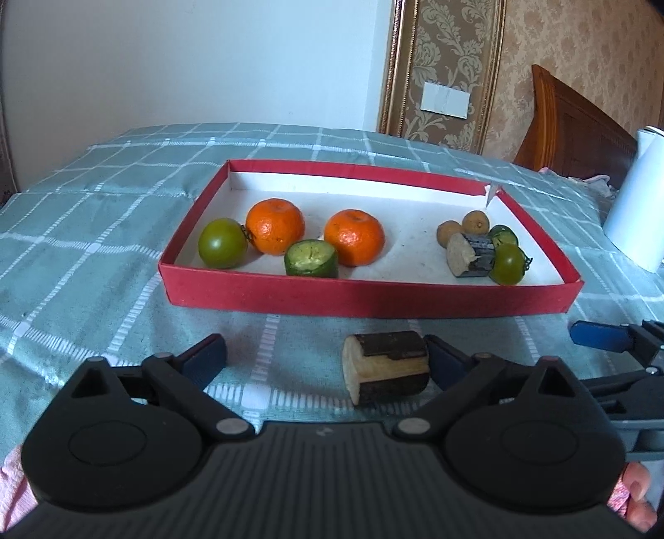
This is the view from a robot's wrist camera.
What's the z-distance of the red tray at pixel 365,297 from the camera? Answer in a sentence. The camera is 7 inches from the red tray at pixel 365,297.
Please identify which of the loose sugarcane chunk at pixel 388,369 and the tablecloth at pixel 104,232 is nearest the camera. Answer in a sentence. The loose sugarcane chunk is nearer.
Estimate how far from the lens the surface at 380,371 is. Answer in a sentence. The camera is 5 inches from the surface at 380,371.
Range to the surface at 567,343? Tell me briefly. Approximately 7 inches.
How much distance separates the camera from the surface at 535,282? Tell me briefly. 9 inches or so.
